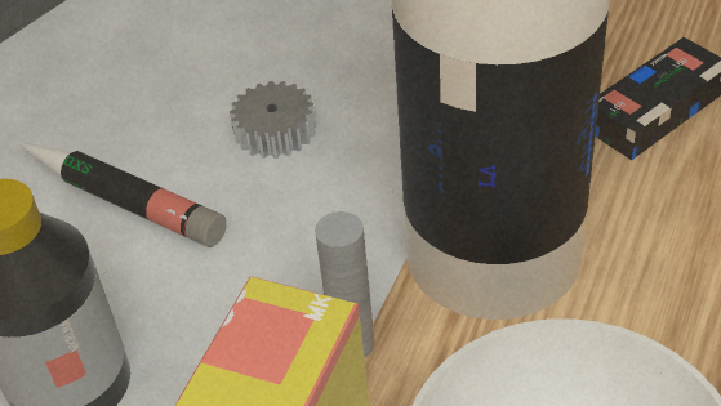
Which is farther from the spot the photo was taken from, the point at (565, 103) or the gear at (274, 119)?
The gear at (274, 119).

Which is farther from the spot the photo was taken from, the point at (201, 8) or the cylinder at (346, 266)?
The point at (201, 8).

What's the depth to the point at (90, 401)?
Around 52.4 centimetres.

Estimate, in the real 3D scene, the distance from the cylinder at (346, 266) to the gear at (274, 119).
Around 17.0 centimetres.

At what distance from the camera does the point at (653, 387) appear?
Around 49.5 centimetres.

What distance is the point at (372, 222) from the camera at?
Around 61.0 centimetres.

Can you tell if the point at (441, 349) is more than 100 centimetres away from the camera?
No.

